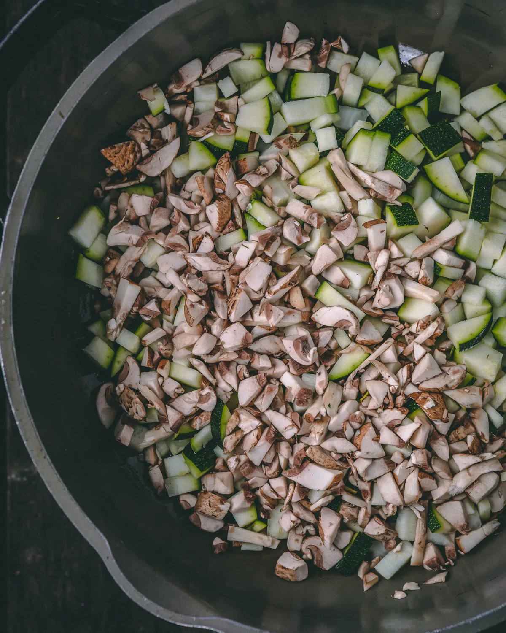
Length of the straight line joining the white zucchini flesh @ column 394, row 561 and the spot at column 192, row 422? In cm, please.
Measured in 3D, the distance from the white zucchini flesh @ column 394, row 561 to the spot at column 192, row 422 is 10.1 cm.

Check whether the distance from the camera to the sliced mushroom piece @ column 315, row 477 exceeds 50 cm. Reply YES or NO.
NO.

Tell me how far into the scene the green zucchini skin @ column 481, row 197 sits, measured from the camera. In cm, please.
In this image, the depth of the green zucchini skin @ column 481, row 197 is roughly 27.9 cm.

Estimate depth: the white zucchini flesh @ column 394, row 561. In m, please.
The white zucchini flesh @ column 394, row 561 is at a depth of 0.284 m.

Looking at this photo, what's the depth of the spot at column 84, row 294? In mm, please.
The spot at column 84, row 294 has a depth from the camera of 293 mm.

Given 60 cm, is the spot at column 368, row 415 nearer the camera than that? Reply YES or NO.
YES.

